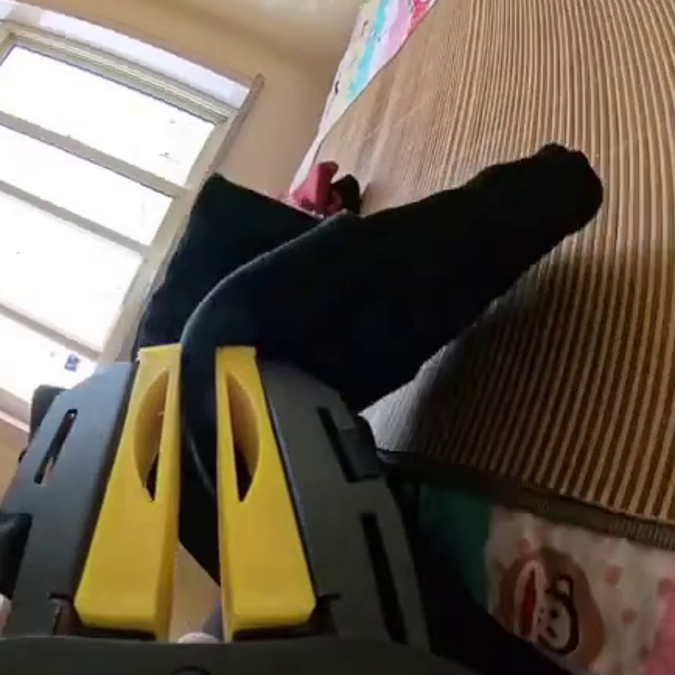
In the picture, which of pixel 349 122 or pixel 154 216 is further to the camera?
pixel 154 216

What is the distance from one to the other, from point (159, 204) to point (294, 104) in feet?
2.47

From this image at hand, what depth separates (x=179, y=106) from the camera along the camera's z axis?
1.81 m

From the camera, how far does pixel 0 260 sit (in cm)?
141.0

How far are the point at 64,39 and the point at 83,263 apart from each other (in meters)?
1.19

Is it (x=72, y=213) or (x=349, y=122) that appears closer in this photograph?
(x=349, y=122)

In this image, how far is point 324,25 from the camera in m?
1.61

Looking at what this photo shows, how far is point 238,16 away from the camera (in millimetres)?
1639

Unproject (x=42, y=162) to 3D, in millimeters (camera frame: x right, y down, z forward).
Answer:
(-1230, -807, 1512)

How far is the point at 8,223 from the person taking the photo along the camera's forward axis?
1.43 metres

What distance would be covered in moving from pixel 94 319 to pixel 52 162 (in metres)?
0.76

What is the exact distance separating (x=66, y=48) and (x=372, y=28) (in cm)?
148.0

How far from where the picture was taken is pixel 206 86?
175.5cm

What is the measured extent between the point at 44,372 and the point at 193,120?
4.437ft

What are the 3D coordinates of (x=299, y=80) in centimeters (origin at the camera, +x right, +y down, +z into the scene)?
(-10.3, -116.7, 182.0)

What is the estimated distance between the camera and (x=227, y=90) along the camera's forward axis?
1.77m

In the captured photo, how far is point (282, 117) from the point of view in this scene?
5.850ft

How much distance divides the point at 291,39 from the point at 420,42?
1.27 meters

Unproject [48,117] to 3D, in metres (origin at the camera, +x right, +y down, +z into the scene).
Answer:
(-1.244, -1.062, 1.552)

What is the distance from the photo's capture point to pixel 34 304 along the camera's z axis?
146.3cm
